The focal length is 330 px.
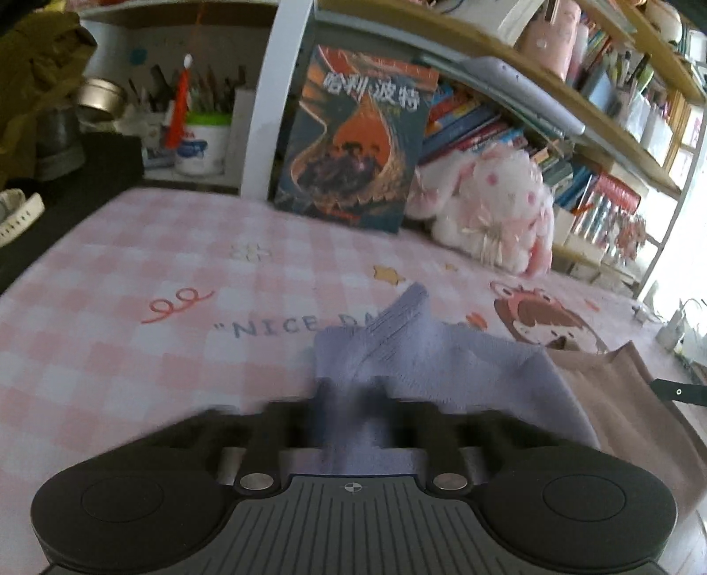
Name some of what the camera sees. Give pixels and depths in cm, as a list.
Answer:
- white-pink plush toy (491, 208): 40.6 cm
- pink checked desk mat (133, 266): 23.6 cm
- book (349, 137): 37.1 cm

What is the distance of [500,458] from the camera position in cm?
6.4

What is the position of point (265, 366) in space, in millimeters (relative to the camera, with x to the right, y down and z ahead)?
(-55, 38, 196)

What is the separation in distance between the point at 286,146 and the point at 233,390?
33.8cm

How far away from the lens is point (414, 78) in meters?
0.341

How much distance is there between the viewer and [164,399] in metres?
0.153

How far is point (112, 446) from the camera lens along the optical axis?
0.391ft

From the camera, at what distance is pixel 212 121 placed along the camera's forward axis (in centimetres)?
40.5

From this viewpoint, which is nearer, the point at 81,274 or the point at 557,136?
the point at 81,274

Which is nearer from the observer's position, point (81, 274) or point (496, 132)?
point (81, 274)

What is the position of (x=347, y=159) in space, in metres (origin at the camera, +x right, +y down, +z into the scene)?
(-0.009, -0.180, 0.380)

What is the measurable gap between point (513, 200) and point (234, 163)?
0.406m

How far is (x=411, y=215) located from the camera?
1.456 ft

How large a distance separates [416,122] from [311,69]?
0.151 metres

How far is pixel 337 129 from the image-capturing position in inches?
14.50

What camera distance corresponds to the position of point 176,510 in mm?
46

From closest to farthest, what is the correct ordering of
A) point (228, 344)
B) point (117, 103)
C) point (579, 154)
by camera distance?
point (228, 344) < point (117, 103) < point (579, 154)

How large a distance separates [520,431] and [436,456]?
0.027m
